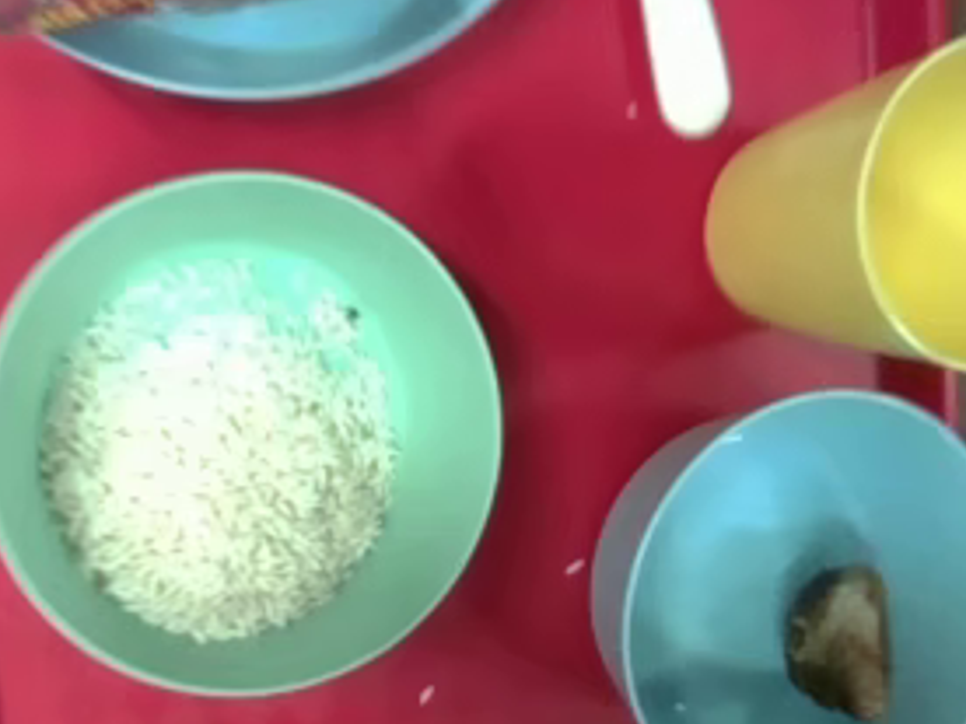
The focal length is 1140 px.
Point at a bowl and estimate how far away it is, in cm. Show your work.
Position in the image: (274, 218)
Opposite edges: (236, 173), (236, 694)
Span in pixels = 694 - 173 = 521 px
Physical span: about 12.0 cm
Distance = focal length * physical span / span in pixels = 1140 * 12.0 / 521 = 26.3 cm
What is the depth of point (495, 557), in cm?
32.5
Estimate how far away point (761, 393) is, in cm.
34.0
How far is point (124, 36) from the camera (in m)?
0.28
